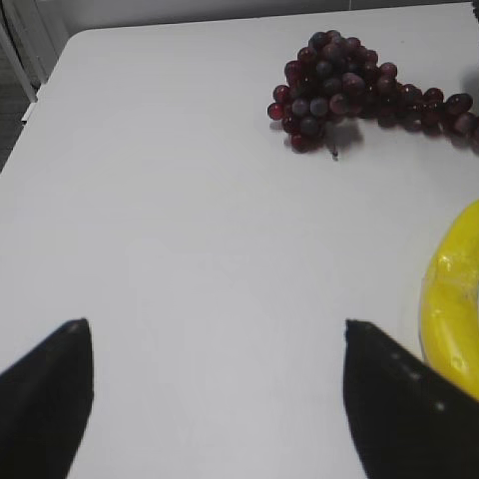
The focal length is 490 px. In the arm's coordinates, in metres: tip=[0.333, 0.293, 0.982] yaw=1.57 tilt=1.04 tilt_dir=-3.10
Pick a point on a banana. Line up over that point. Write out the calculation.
Banana: pixel (457, 304)
Spot straight below the gripper: below the picture
Offset right in the picture ≈ 0.147 m
Offset up in the picture ≈ 0.107 m
Picture right, in the arm's axes = (cos(yaw), sin(yaw)) = (cos(1.57), sin(1.57)) = (0.001, 1.000)
Picture up, in the arm's axes = (-sin(yaw), cos(yaw)) = (-1.000, 0.001)
Move = offset right * picture right + offset up * picture up = 0.147 * (0.001, 1.000) + 0.107 * (-1.000, 0.001) = (-0.107, 0.147) m
Target = tip + move = (0.333, 0.293) + (-0.107, 0.147) = (0.226, 0.440) m
Length of the move = sqrt((-0.107)^2 + 0.147^2) = 0.182 m
Lined up to begin with (within 0.02 m)? 0.182 >= 0.02, so no
